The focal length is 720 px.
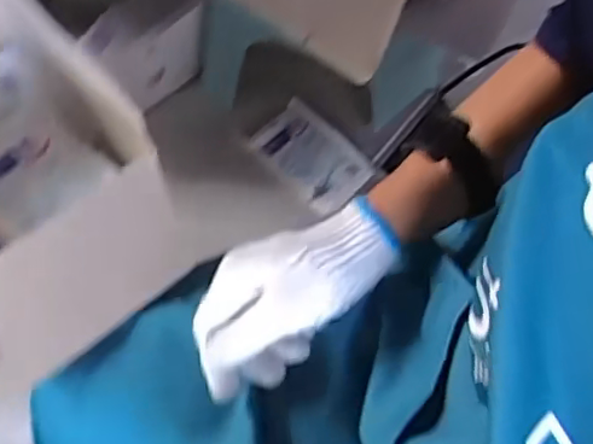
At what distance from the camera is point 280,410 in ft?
1.698

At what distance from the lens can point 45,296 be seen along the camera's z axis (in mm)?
568

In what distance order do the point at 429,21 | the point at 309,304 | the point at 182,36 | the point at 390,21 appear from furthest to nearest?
the point at 182,36
the point at 429,21
the point at 390,21
the point at 309,304

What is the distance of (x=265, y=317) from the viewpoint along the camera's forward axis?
469mm

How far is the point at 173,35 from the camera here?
112.4 centimetres

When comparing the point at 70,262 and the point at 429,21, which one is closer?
the point at 70,262

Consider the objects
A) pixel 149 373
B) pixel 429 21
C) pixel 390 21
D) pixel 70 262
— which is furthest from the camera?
pixel 429 21

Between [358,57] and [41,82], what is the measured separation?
36.6 centimetres

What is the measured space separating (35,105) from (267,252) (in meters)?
0.423

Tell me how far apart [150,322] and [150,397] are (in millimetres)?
55

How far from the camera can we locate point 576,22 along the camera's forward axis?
45.3cm

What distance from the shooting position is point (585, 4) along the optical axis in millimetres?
446

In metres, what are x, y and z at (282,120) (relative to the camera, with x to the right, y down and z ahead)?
(-0.025, -0.177, 1.248)

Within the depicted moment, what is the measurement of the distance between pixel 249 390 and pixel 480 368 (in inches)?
7.51

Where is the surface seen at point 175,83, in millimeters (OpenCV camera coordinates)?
(-203, -233, 1206)

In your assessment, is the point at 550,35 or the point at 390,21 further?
the point at 390,21

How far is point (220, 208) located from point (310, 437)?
0.661 m

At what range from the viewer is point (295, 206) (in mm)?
1164

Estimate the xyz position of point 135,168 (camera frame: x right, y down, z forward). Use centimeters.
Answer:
(-13.5, -4.5, 60.2)

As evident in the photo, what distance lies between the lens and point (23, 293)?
55.8 cm

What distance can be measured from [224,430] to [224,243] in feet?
2.034

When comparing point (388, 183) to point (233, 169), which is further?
point (233, 169)

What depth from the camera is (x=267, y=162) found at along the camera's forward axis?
120.8cm
